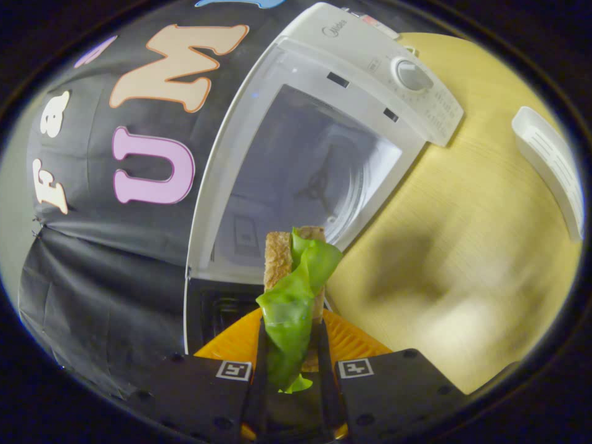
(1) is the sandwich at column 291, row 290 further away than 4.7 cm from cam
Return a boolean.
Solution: true
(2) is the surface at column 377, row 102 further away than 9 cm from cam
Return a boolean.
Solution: true
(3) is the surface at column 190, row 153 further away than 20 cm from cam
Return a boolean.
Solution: true
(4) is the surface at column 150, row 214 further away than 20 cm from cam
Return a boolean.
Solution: true
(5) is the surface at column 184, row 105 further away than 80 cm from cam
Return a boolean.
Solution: false
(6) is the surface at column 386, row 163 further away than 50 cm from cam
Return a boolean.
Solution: false
